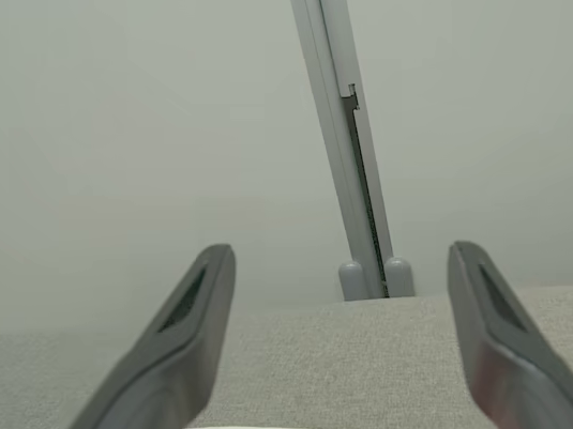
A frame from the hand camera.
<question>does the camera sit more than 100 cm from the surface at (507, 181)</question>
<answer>Nope</answer>
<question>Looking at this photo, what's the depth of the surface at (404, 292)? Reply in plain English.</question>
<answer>The estimated depth of the surface at (404, 292) from the camera is 78.1 cm.</answer>
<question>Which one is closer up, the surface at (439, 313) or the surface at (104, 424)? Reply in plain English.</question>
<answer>Between the surface at (439, 313) and the surface at (104, 424), the one that comes first in depth is the surface at (104, 424).</answer>
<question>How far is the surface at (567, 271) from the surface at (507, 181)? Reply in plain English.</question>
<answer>Straight-line distance, the surface at (567, 271) to the surface at (507, 181): 16.2 cm.</answer>
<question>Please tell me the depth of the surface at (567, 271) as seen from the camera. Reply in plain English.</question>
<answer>The depth of the surface at (567, 271) is 71.2 cm.</answer>
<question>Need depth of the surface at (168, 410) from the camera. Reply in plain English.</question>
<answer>The camera sees the surface at (168, 410) at a depth of 7.7 cm.</answer>
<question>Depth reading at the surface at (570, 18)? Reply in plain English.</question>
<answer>The surface at (570, 18) lies at roughly 58.7 cm from the camera.</answer>
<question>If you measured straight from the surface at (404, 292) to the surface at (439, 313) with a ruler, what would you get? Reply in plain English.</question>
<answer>Straight-line distance, the surface at (404, 292) to the surface at (439, 313): 36.9 cm.</answer>
